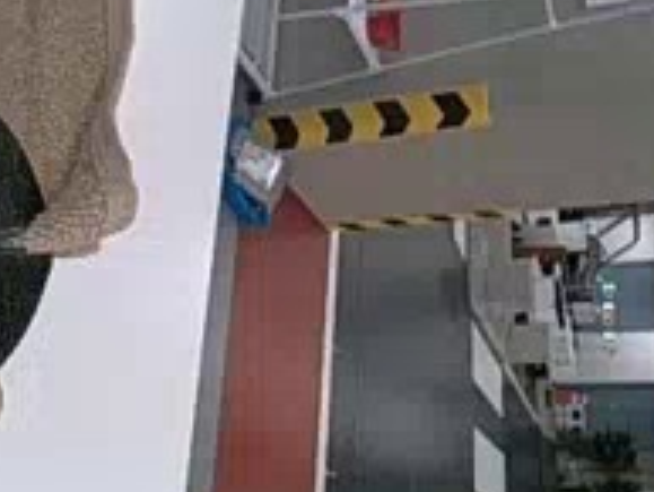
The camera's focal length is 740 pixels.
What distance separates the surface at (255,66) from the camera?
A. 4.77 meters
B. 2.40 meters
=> B. 2.40 meters
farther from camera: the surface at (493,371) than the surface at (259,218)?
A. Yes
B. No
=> A. Yes
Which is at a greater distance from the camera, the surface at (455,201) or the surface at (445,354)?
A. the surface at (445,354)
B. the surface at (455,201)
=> A. the surface at (445,354)
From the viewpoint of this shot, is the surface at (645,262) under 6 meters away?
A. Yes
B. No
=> B. No
